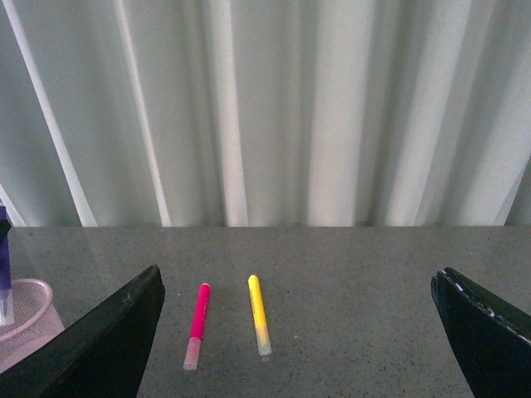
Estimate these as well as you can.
After rotating the photo 90 degrees counterclockwise, is the purple pen at [6, 294] higher or lower than the pink pen at [197, 327]?
lower
Listing them left to right as the camera sees them, which should I name first, the pink pen at [197, 327] or the purple pen at [6, 294]?
the purple pen
